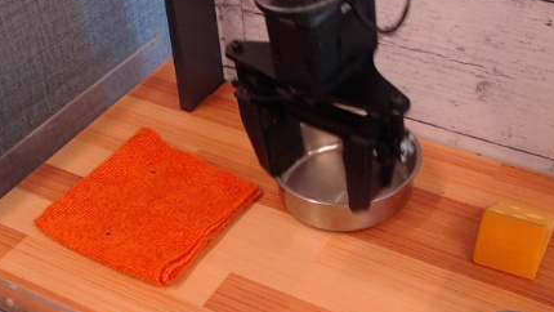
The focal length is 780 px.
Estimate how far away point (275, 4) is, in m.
0.32
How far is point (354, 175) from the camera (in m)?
0.37
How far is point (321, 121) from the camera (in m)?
0.37
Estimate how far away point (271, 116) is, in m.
0.39
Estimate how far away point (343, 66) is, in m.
0.35
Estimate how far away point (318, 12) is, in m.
0.32
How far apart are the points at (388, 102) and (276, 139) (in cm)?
8.1
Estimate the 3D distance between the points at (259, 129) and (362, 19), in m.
0.08
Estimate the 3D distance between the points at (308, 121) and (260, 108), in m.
0.02
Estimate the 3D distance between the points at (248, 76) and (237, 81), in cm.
1.2
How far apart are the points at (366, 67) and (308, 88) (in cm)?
3.0
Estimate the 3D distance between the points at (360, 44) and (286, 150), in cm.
7.8
